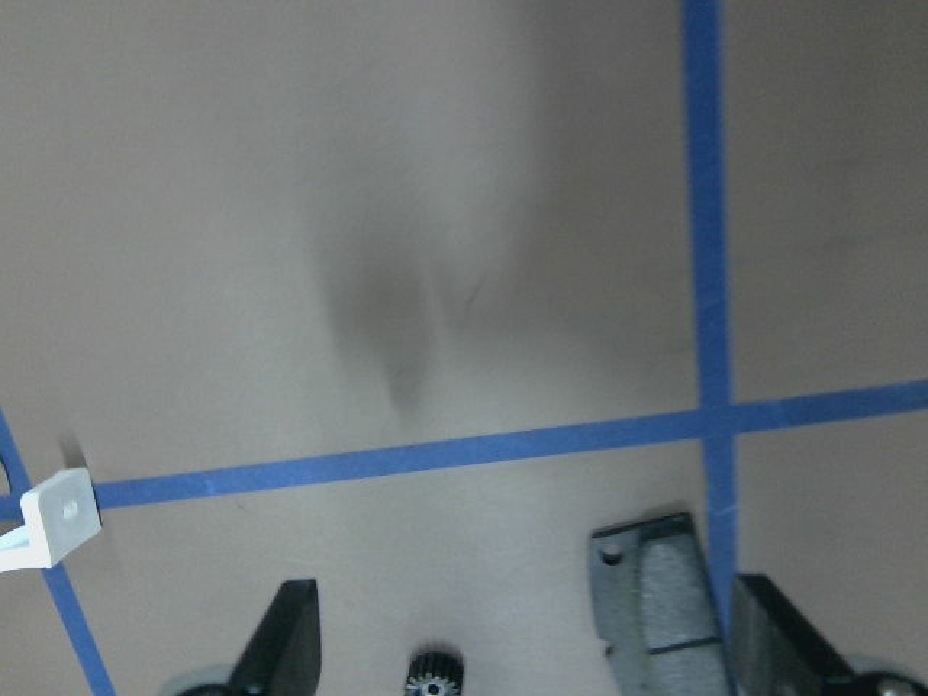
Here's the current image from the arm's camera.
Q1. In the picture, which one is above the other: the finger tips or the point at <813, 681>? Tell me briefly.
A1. In the picture, the finger tips are above the point at <813, 681>.

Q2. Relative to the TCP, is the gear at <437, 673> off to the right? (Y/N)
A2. N.

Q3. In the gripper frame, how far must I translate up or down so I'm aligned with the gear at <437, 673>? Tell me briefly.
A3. Shift 6.8 centimetres down.

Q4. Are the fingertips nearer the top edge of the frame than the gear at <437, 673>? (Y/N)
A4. Y.

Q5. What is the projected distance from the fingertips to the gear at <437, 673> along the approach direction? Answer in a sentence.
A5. Along the tool axis, the gear at <437, 673> sits beyond the tool tip by 7.5 centimetres.

